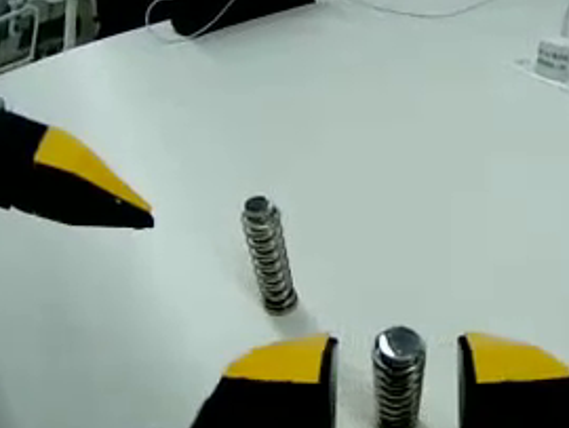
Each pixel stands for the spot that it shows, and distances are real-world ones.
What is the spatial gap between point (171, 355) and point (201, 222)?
0.09 meters

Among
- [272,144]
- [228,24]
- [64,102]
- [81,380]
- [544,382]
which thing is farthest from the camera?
[228,24]

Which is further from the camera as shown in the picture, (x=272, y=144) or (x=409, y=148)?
(x=272, y=144)

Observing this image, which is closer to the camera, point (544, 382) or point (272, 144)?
point (544, 382)

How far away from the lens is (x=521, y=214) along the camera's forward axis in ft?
0.75

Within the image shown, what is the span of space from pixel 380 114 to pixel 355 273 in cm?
16.7

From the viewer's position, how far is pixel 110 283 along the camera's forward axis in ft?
0.74

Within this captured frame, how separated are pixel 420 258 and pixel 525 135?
154mm

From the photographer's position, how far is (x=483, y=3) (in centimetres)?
60.8

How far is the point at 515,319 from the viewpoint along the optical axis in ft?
0.58

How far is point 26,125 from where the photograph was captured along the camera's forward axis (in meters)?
0.14

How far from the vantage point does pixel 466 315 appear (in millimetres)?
185

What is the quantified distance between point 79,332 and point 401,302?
0.16 m

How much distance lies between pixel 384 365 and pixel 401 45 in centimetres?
42.7

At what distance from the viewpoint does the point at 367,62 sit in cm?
42.8

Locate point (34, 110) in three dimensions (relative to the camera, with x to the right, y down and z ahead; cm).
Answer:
(-28.2, -9.4, 42.6)

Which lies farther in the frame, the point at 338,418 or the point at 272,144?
the point at 272,144

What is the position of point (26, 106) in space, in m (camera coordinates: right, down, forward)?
(-0.304, -0.102, 0.438)

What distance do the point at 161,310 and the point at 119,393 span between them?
4.9 cm

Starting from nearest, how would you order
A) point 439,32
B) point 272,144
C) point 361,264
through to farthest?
1. point 361,264
2. point 272,144
3. point 439,32

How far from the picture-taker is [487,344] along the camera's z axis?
9.8 centimetres

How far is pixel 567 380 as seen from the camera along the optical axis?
0.247 feet

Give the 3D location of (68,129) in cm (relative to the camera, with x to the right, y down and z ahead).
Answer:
(-20.6, -6.6, 37.7)
